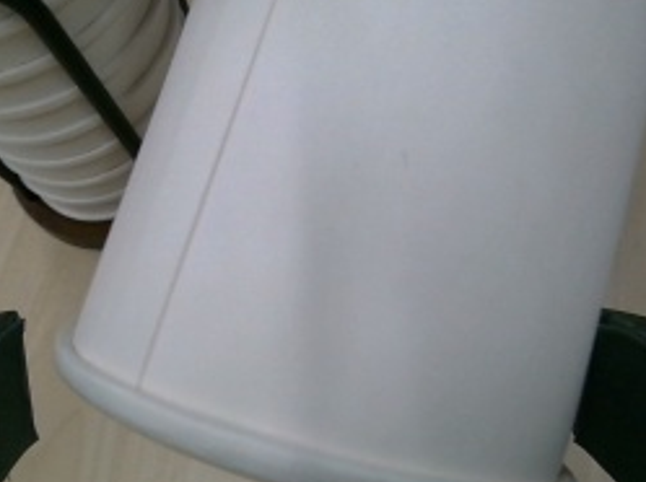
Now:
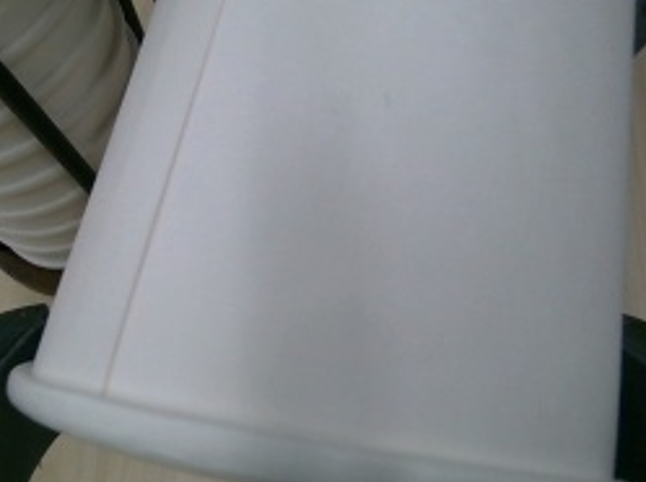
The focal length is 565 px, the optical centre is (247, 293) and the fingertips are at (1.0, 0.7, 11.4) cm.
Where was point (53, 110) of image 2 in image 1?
[94, 58]
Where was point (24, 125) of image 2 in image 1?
[66, 73]
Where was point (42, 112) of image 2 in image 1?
[84, 61]
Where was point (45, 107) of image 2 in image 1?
[86, 55]
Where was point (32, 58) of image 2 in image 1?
[77, 2]
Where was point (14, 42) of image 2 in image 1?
out of view
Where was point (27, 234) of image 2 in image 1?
[60, 184]
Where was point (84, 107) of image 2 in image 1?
[124, 56]
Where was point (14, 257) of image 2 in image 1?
[45, 208]
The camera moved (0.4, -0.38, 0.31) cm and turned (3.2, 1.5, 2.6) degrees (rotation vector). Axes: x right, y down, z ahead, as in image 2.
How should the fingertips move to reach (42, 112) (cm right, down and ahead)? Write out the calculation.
Same point in image 1: (84, 61)
Lens distortion: small
With the camera's turn undone = (84, 61) rotated by (-3.2, -1.5, -2.6) degrees = (62, 103)
Disparity in x = 62 − 42 = 20 px
Pixels from centre = 62 − 247 = -185 px
Depth = (focal length × move right − pixels from centre × move ahead) ÷ disparity = (565 × 0.4 − (-185) × 0.31) ÷ 20 = (226 − (-57.35)) ÷ 20 = 283.35 ÷ 20 = 14.2 cm
Right of the camera = (x − centre x) × depth ÷ focal length = (42 − 247) × 14.2 ÷ 565 = -5.2 cm
Down from the camera = (y − centre y) × depth ÷ focal length = (112 − 293) × 14.2 ÷ 565 = -4.5 cm
From the fingertips = (right, down, depth) − fingertips = (-5.2, -4.5, 14.2) − (1.0, 0.7, 11.4) = (-6.2, -5.2, 2.8) cm
Between the fingers? no
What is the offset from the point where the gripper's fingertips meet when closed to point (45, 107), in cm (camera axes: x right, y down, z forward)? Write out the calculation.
Same point in image 1: (86, 55)
Lens distortion: small
With the camera's turn undone = (86, 55) rotated by (-3.2, -1.5, -2.6) degrees = (64, 97)
Disparity in x = 64 − 45 = 19 px
Pixels from centre = 64 − 247 = -183 px
Depth = (focal length × move right − pixels from centre × move ahead) ÷ disparity = (565 × 0.4 − (-183) × 0.31) ÷ 19 = (226 − (-56.73)) ÷ 19 = 282.73 ÷ 19 = 14.9 cm
Right of the camera = (x − centre x) × depth ÷ focal length = (45 − 247) × 14.9 ÷ 565 = -5.3 cm
Down from the camera = (y − centre y) × depth ÷ focal length = (107 − 293) × 14.9 ÷ 565 = -4.9 cm
From the fingertips = (right, down, depth) − fingertips = (-5.3, -4.9, 14.9) − (1.0, 0.7, 11.4) = (-6.3, -5.6, 3.5) cm
Between the fingers? no
